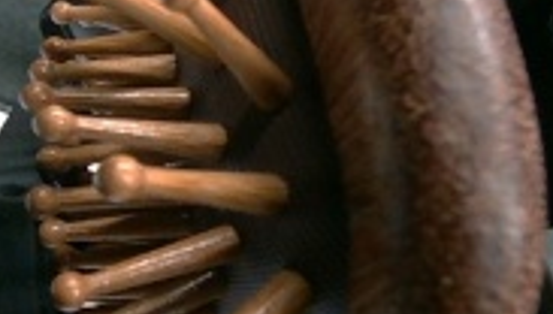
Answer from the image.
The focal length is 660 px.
How much distance separates the camera from the spot at pixel (x=200, y=176)? 7 cm
Please tell me the depth of the spot at pixel (x=297, y=67) as seen from the camera. 7 cm
Could you estimate how far the spot at pixel (x=472, y=167) is from the camera? 6 cm
What's the as-the-crow-flies distance from the spot at pixel (x=282, y=52) to the spot at pixel (x=451, y=258)? 3 cm
Need depth of the spot at pixel (x=282, y=52) from the camera. 7 cm
Where along the depth axis is the spot at pixel (x=451, y=258), counting from the camera? 6 cm
please estimate depth for the spot at pixel (x=264, y=215) 8 cm
Does the gap between the lens and the spot at pixel (x=149, y=182) exceed 3 cm? Yes or no? Yes
